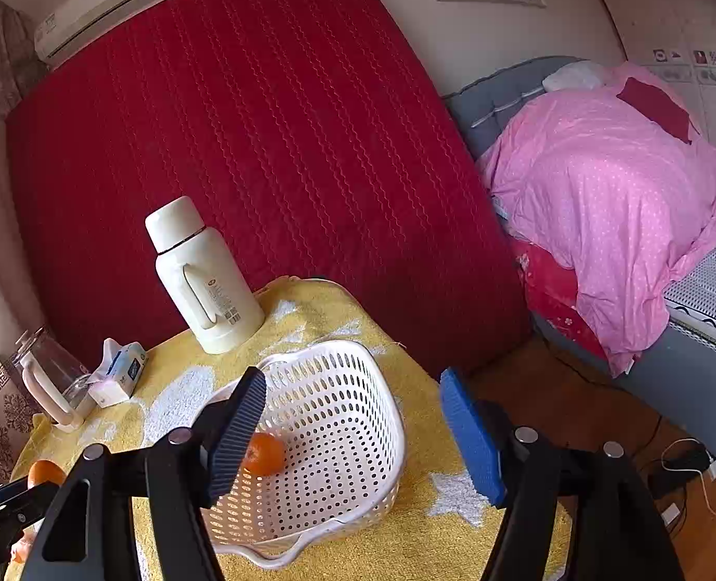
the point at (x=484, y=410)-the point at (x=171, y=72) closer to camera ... The point at (x=484, y=410).
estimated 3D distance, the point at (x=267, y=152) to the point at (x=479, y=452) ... 1.041 m.
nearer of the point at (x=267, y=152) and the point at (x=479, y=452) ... The point at (x=479, y=452).
